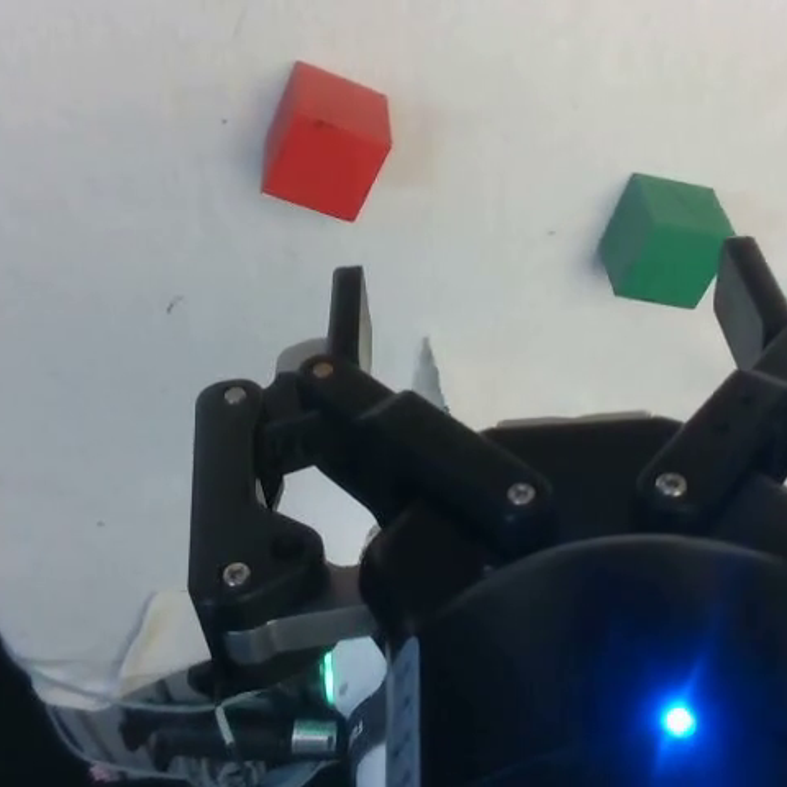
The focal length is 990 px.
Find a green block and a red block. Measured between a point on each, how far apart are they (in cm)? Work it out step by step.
Green block: at (666, 233), depth ≈ 51.8 cm
Red block: at (327, 148), depth ≈ 47.1 cm
Gap in the image plane ≈ 17.5 cm
Depth gap = 51.8 - 47.1 = 4.7 cm
Straight-line distance = sqrt(gap in the image plane^2 + depth gap^2) = sqrt(17.5^2 + 4.7^2) = 18.1 cm
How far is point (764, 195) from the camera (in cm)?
56.5
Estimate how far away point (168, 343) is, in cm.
60.9
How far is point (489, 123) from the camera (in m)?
0.523
